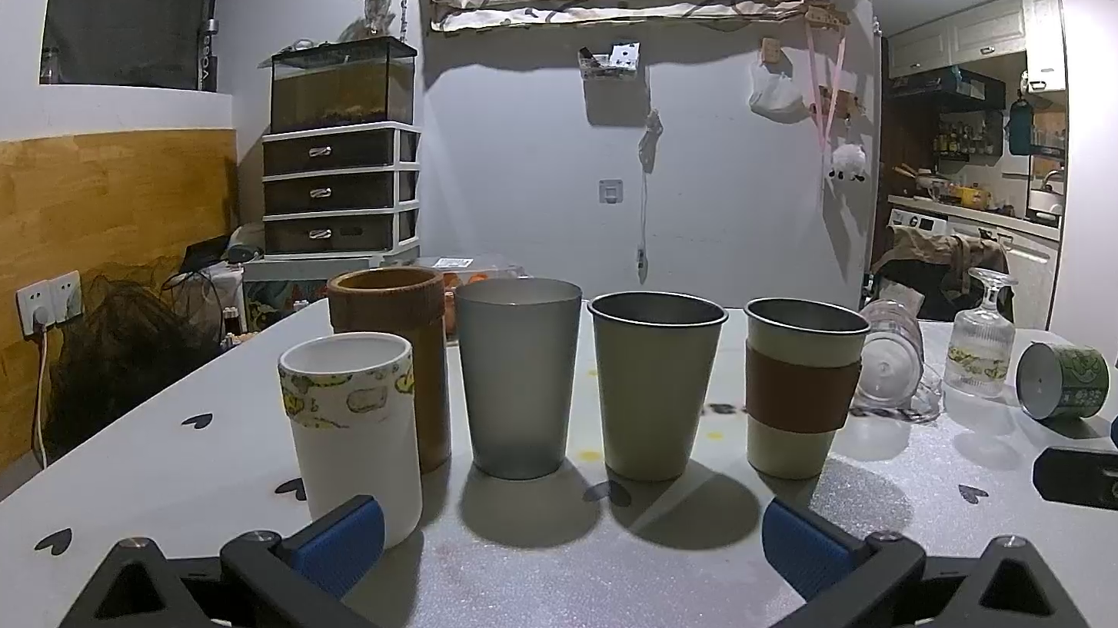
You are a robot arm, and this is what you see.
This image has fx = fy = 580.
Input: Which way would a fan aimed from the white paper cup at (345,387) at the grey tumbler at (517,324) push the air, right or left as seen by the camera?
Output: right
Input: Which side edge of the frame is the green cup at (1059,380) farthest from: right or left?
Output: left
Input: If the camera wanted to lean toward the brown cup at (388,300), which way would it lean, left or right?
Output: left
Input: Poking the green cup at (1059,380) so it drifts toward the grey tumbler: right or left side, as the camera sees it?
Output: right
